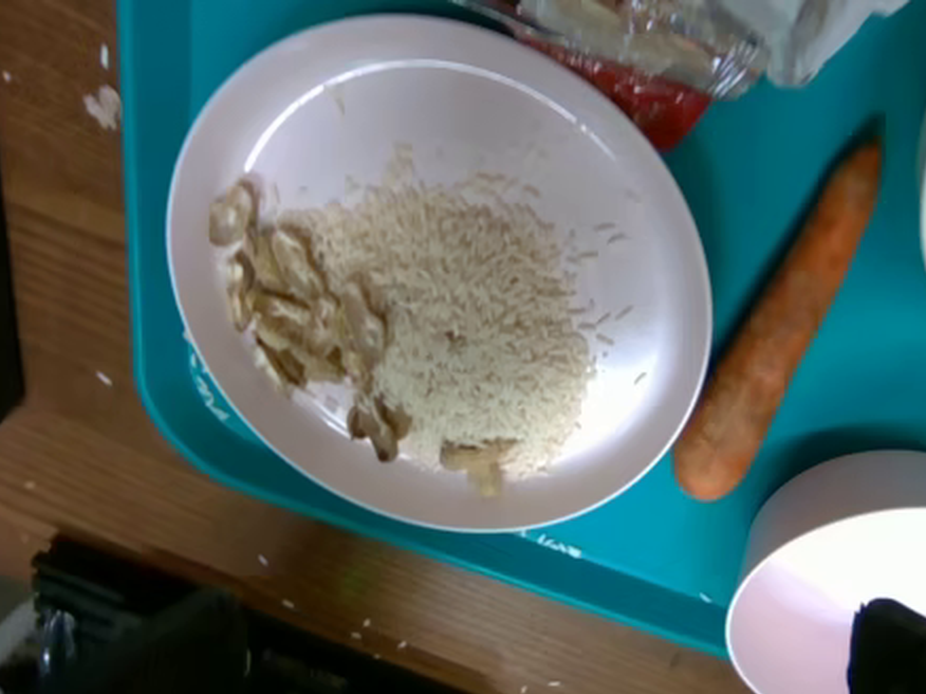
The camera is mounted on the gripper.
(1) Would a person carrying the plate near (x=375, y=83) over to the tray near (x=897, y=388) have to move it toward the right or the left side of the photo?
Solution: Right
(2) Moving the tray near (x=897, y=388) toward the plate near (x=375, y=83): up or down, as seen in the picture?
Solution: Up
